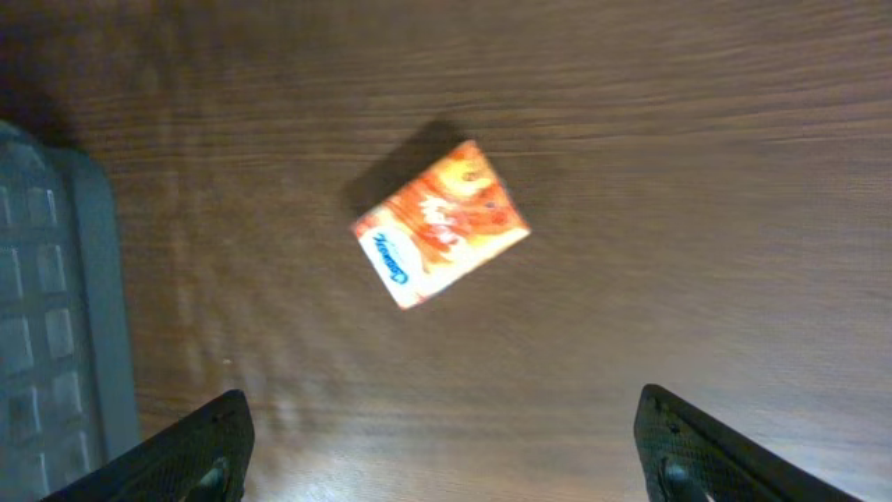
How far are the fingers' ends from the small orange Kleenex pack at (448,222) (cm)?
12.9 cm
